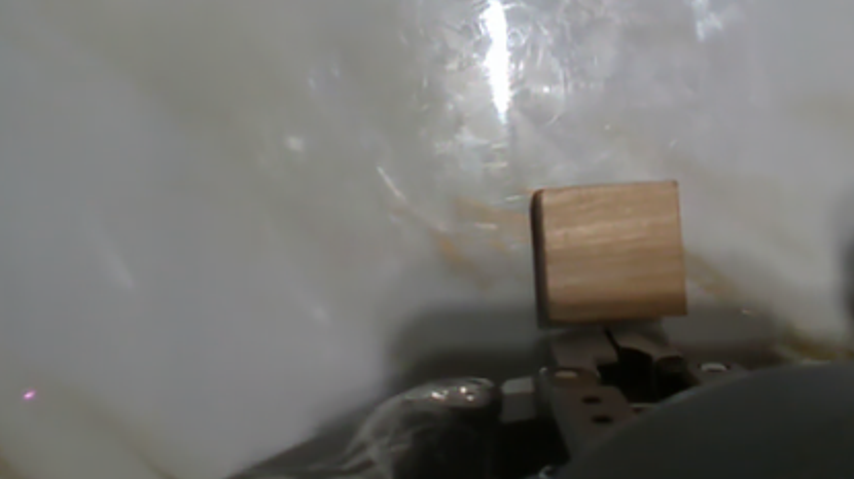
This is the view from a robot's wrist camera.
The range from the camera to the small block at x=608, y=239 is 20.4 cm.
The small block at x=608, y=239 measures 3.2 cm across.
